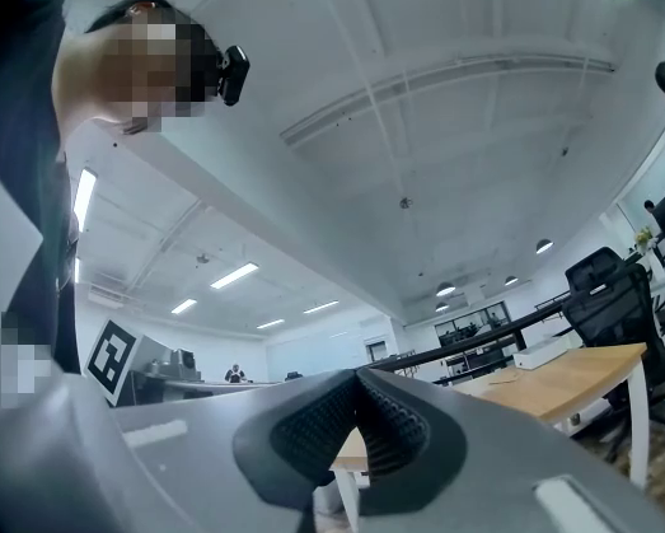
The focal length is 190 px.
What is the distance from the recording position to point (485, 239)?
455.6 centimetres

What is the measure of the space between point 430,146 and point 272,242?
8.840ft

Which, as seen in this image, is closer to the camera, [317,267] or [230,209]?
[230,209]

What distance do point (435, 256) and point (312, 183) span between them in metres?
4.17

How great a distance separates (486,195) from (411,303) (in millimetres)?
4428

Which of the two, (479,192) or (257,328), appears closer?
(479,192)

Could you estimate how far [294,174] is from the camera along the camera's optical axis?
7.151 ft

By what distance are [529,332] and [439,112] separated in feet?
25.10

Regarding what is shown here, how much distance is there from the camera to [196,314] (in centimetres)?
527.1

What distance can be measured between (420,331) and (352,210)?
5.27m

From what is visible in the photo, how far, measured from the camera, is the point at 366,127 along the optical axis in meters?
2.25

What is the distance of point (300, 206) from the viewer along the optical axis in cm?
210.7

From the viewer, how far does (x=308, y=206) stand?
2265 millimetres

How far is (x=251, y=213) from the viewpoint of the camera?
141.9cm

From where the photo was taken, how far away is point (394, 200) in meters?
3.36

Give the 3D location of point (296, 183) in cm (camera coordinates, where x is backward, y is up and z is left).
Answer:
(-217.9, 96.5, 42.9)

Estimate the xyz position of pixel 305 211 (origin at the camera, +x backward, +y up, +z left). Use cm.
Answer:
(-217.4, 62.3, 31.0)

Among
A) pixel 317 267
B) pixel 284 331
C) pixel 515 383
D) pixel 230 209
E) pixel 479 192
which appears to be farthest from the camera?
pixel 284 331

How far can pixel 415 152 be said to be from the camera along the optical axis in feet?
8.41

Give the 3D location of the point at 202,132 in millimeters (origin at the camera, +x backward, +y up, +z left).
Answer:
(-1060, 901, 903)

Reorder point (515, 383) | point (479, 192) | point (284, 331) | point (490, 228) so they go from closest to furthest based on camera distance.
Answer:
1. point (515, 383)
2. point (479, 192)
3. point (490, 228)
4. point (284, 331)

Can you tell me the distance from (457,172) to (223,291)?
6.15 m

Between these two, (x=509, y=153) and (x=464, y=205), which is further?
(x=464, y=205)
